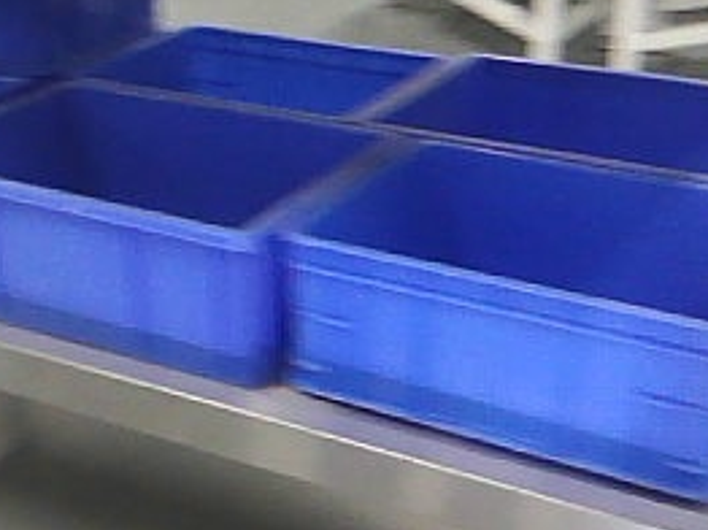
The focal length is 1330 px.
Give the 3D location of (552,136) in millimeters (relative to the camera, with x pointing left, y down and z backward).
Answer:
(-246, -159, -1724)

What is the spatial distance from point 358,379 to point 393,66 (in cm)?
64.7

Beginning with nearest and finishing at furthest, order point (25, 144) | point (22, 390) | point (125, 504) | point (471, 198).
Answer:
point (22, 390)
point (471, 198)
point (25, 144)
point (125, 504)

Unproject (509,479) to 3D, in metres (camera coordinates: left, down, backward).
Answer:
(-0.132, 0.184, -1.150)

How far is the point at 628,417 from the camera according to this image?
1.15m

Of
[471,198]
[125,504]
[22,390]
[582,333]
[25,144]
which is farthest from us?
[125,504]

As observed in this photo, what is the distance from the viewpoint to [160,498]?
181.1 cm

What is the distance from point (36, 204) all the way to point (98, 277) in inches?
3.74

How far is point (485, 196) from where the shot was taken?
1.47 m

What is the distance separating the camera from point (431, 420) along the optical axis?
123.8cm

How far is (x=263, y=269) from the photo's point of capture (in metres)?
1.24

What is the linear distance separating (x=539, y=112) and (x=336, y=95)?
0.28m

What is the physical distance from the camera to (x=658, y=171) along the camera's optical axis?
140.2 centimetres

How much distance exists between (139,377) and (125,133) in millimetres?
464

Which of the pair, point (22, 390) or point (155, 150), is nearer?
point (22, 390)

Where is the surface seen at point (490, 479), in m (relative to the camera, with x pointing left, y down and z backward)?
(-0.116, 0.184, -1.146)

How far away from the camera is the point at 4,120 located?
1.57 meters

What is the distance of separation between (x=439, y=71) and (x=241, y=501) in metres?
0.63

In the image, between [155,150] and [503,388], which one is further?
[155,150]

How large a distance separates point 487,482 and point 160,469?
0.84 meters

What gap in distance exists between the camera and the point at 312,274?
1.24m

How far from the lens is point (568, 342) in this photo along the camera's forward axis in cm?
114.6
